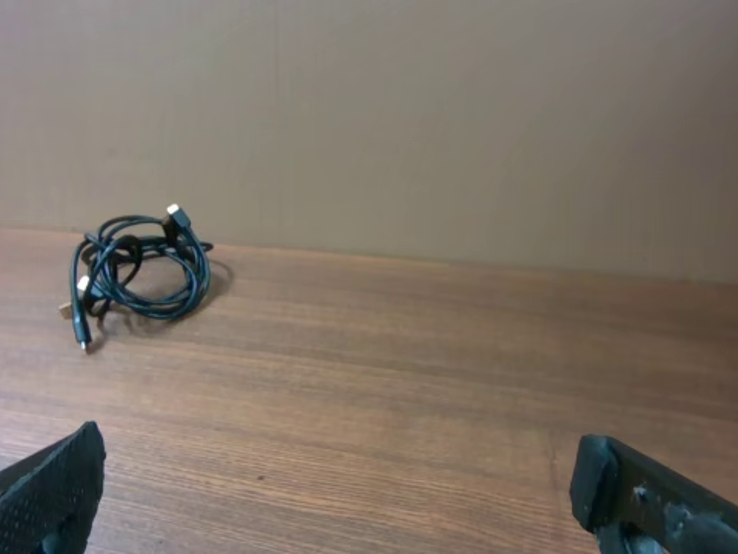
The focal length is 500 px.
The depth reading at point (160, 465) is 324 mm.
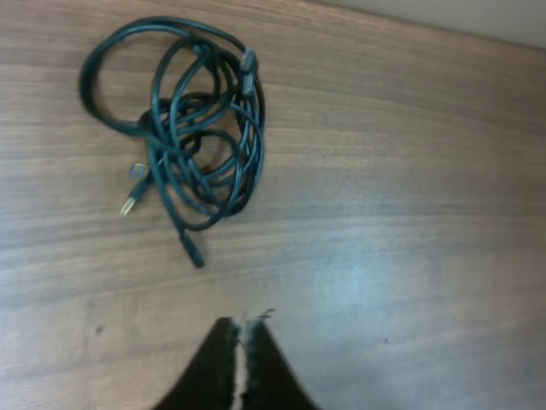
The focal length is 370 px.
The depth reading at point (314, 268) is 368 mm.
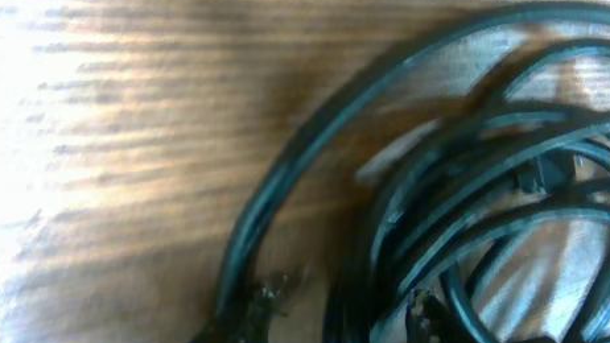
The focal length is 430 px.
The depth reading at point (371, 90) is 95 mm.
